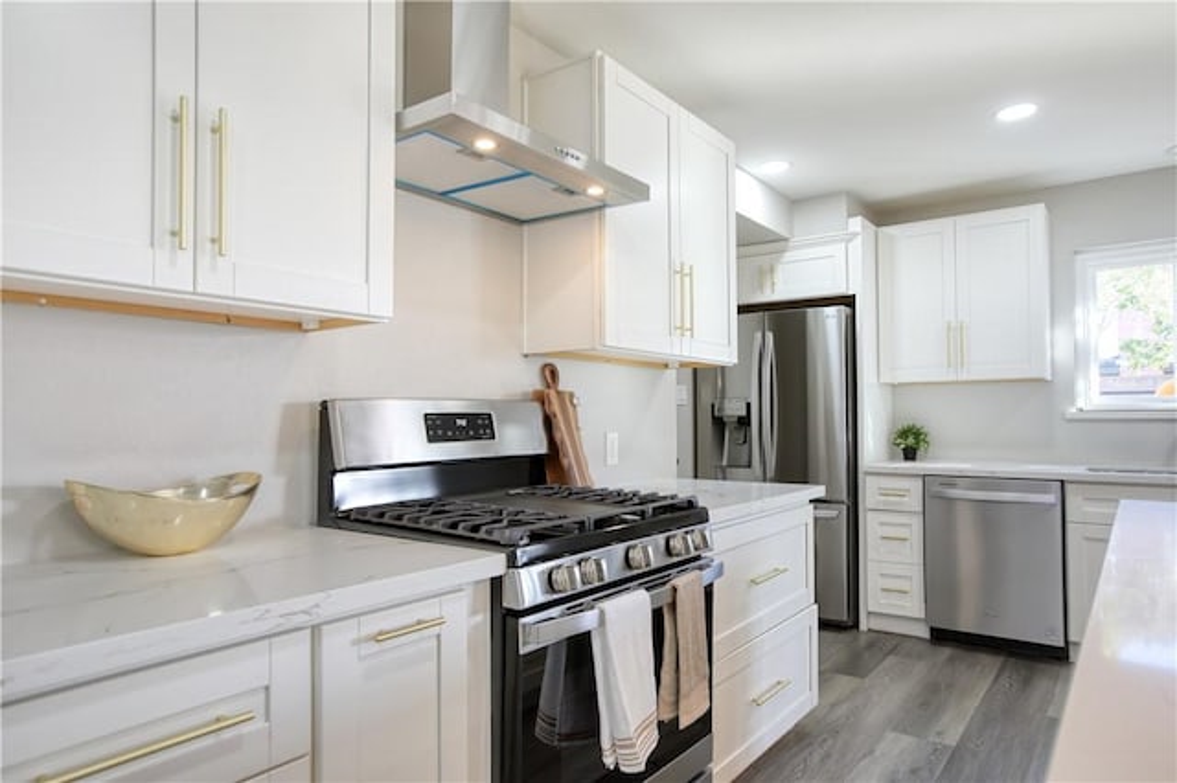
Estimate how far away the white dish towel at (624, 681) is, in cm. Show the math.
Edge pixels: (618, 594), (632, 773)
Physical size ≈ 39.0 cm
Apparent size = √((632 − 618)² + (773 − 594)²) = 180 px
Focal length ≈ 740 px
Depth = focal length × physical size / apparent size = 740 × 39.0 / 180 = 160.3 cm
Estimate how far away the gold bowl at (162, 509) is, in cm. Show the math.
Edge pixels: (66, 489), (262, 480)
Physical size ≈ 35.0 cm
Apparent size = √((262 − 66)² + (489 − 480)²) = 196 px
Depth = focal length × physical size / apparent size = 740 × 35.0 / 196 = 132.1 cm
